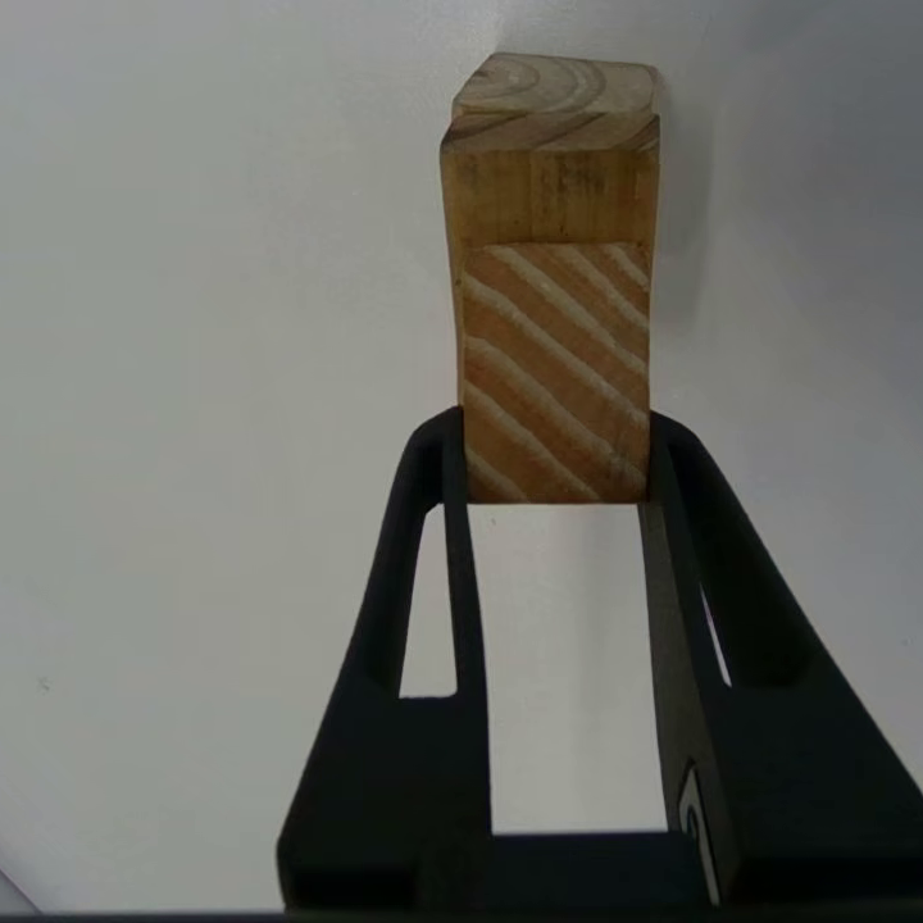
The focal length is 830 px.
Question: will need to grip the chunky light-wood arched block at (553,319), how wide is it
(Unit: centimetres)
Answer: 2.4 centimetres

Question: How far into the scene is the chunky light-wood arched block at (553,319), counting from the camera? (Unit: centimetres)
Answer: 10.3 centimetres

